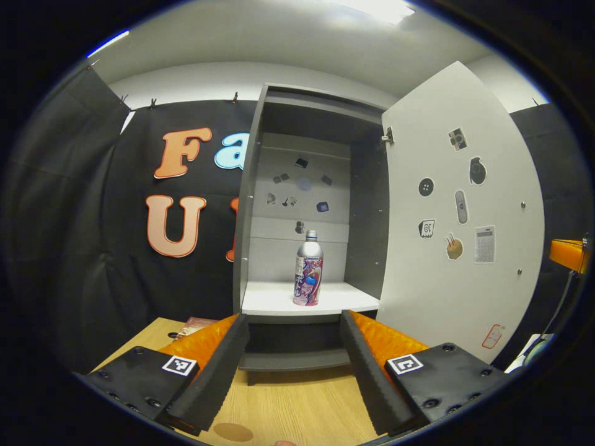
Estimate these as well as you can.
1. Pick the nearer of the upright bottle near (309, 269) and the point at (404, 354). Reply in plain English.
It's the point at (404, 354).
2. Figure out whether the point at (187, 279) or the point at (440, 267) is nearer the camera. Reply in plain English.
It's the point at (440, 267).
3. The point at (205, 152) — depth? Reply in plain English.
About 31.8in from the camera.
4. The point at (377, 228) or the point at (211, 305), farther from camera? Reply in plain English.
The point at (211, 305), I'd say.
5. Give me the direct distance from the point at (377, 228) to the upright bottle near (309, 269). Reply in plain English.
Best guess: 9.5in.
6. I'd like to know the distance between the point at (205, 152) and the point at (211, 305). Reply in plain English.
Best guess: 31.4in.
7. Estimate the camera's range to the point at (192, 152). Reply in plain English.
Roughly 31.2in.
